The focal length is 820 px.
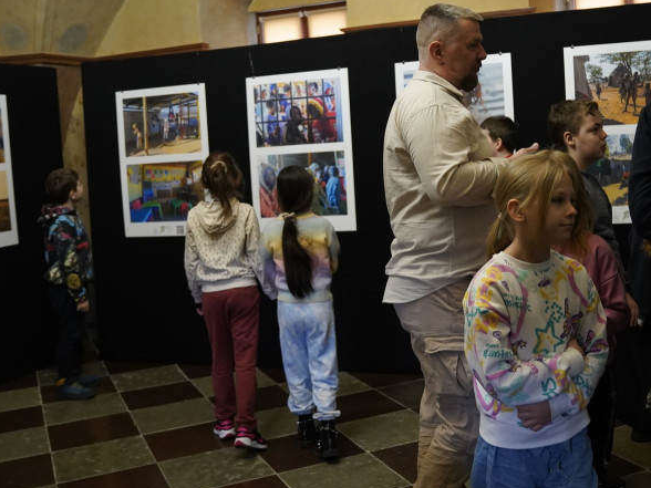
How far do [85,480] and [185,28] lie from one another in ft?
17.5

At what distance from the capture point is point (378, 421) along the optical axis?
5.32 meters

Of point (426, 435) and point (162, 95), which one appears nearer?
point (426, 435)

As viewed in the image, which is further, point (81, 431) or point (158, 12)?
point (158, 12)

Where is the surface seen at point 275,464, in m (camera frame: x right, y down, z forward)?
(-0.27, 1.23, 4.70)

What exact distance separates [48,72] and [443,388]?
6105mm

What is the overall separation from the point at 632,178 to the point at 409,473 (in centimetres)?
250

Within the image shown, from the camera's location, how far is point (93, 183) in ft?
25.2

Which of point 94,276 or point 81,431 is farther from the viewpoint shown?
point 94,276

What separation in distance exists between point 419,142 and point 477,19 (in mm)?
574

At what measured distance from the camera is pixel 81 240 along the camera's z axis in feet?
21.1

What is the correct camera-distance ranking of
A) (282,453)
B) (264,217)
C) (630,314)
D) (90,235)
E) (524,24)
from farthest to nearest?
(90,235) → (264,217) → (524,24) → (282,453) → (630,314)

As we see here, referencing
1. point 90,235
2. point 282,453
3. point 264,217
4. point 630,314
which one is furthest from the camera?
point 90,235

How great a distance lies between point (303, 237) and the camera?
4.63 meters

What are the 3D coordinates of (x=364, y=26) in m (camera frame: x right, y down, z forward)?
(0.37, -2.07, 7.70)

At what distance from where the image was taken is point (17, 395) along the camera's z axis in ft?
22.0

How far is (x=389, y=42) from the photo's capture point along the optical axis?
20.7ft

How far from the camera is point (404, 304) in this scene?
122 inches

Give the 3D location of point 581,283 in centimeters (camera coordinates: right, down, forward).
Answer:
(72, 11, 224)

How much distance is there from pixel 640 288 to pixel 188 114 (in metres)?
5.08

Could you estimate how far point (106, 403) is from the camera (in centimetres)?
630

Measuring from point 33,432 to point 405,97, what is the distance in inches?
155

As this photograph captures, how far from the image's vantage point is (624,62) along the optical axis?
554 centimetres
